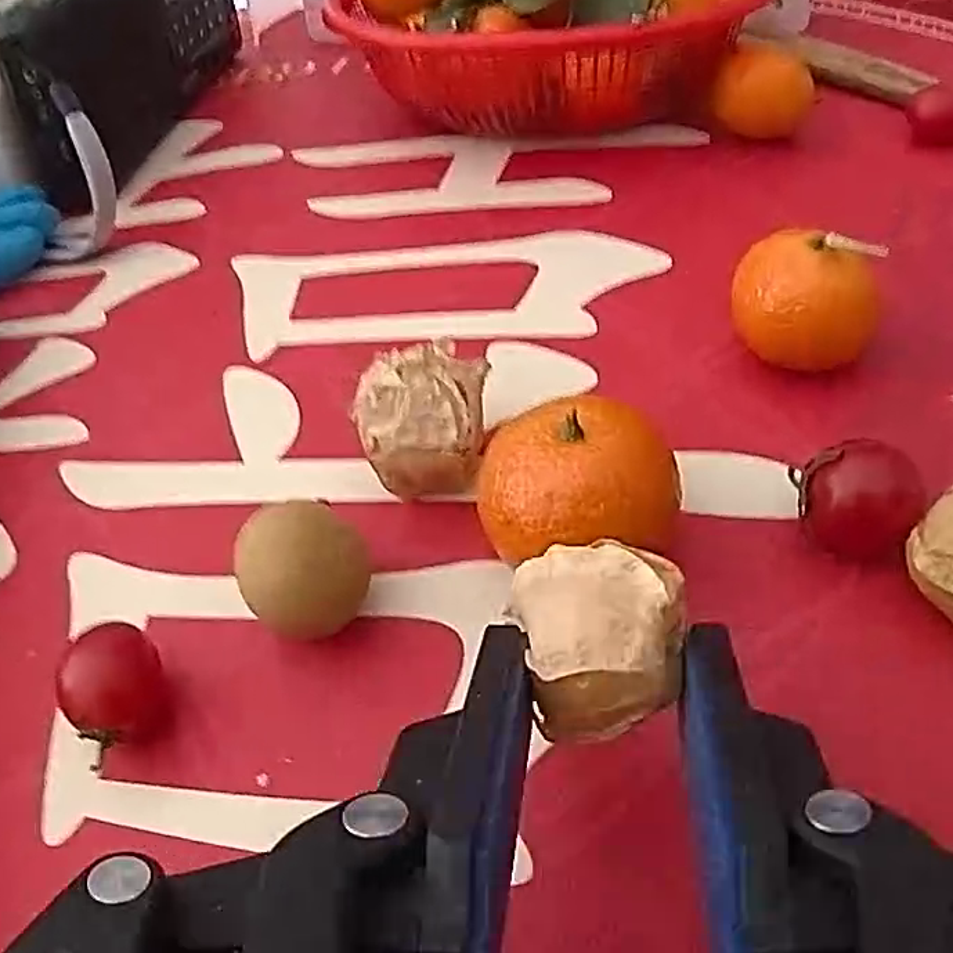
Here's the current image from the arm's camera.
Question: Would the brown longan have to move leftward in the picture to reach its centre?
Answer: No.

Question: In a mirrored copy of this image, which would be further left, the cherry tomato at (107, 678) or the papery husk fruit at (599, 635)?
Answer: The papery husk fruit.

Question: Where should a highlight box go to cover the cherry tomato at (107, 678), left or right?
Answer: Left.

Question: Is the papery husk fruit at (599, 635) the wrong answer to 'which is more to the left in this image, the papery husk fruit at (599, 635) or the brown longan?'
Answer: Yes.

